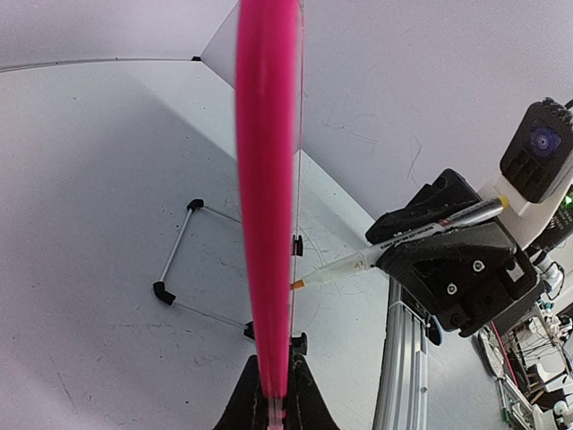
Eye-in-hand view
Input: Can you tell me whether the blurred pink bar at column 266, row 197 or the point at column 135, row 345 is closer to the camera?
[a] the blurred pink bar at column 266, row 197
[b] the point at column 135, row 345
Output: [a]
Input: Is the point at column 76, row 296 more in the foreground than the point at column 517, row 245?
[a] No
[b] Yes
Output: [a]
Input: For the log: distance between the blurred pink bar at column 266, row 197 and the point at column 76, row 296?
[a] 151 millimetres
[b] 259 millimetres
Output: [b]
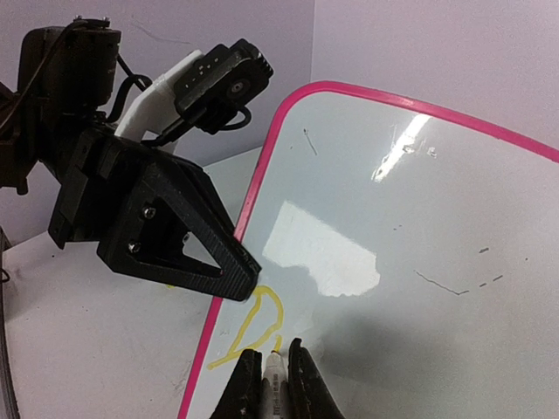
Input: Can you tell me whether the whiteboard at column 410, row 218 or the marker at column 276, row 367 is closer to the camera?
[a] the marker
[b] the whiteboard
Output: [a]
Input: Is the point at column 335, row 19 more in the foreground than the point at column 176, row 137?
[a] No
[b] Yes
Output: [a]
Input: For the log: distance between the marker at column 276, row 367 and the whiteboard at column 410, row 218?
[a] 81 millimetres
[b] 169 millimetres
Output: [a]
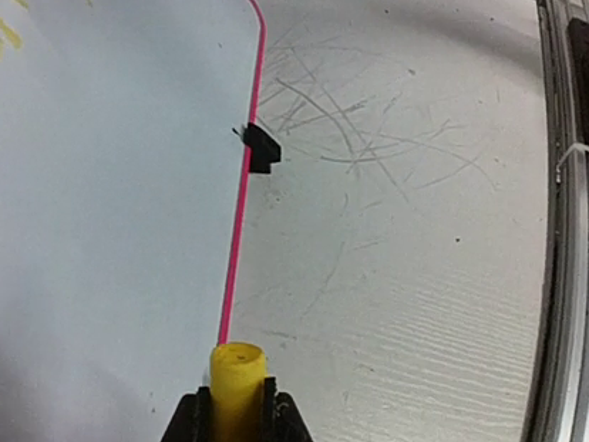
Input: Can you tell me whether the yellow cap at column 236, row 394 or the point at column 50, row 57 is closer to the camera?
[a] the yellow cap at column 236, row 394
[b] the point at column 50, row 57
Output: [a]
Input: Is the point at column 576, row 235 more in the foreground than the point at column 164, row 158?
[a] No
[b] Yes
Output: [a]
Input: For the log: distance between the point at column 290, row 331 and the yellow cap at column 236, row 394?
[a] 294 millimetres
[b] 186 millimetres
Output: [b]
